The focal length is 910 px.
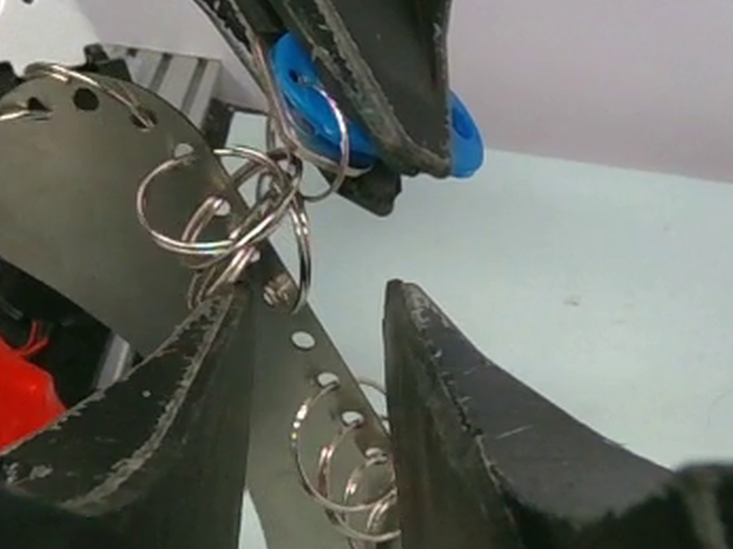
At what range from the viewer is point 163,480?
0.236 ft

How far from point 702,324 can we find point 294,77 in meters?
0.514

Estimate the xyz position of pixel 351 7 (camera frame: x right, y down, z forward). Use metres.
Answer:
(-0.002, -0.042, 0.139)

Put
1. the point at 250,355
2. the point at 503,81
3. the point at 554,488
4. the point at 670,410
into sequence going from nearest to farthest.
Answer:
the point at 554,488 → the point at 250,355 → the point at 670,410 → the point at 503,81

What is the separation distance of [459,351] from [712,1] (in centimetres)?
69.1

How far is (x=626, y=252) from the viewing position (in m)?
0.640

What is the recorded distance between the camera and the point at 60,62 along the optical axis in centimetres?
41.0

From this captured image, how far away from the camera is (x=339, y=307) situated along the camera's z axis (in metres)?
0.551

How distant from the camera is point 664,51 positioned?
73.9cm

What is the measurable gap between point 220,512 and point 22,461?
26 millimetres

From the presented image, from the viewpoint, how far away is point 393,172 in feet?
0.458

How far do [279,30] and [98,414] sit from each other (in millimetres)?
73

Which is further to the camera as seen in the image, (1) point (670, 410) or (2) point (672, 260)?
(2) point (672, 260)

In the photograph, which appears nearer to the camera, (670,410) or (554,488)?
(554,488)

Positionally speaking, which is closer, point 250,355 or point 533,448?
point 533,448

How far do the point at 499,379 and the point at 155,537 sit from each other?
0.051 meters

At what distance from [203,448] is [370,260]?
0.504 meters

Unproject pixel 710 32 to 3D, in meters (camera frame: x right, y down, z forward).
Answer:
(0.276, -0.195, 0.727)

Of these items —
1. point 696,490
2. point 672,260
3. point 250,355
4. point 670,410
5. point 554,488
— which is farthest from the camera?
point 672,260

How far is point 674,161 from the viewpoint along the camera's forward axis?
808 millimetres

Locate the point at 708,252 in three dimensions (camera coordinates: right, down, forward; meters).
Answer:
(0.242, -0.017, 0.656)

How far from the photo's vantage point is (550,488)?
6.9 cm

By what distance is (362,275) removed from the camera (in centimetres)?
57.6
